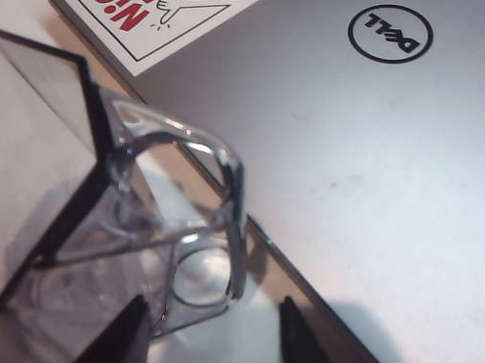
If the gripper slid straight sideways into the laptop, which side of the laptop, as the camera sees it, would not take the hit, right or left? right
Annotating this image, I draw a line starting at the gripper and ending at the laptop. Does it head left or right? right
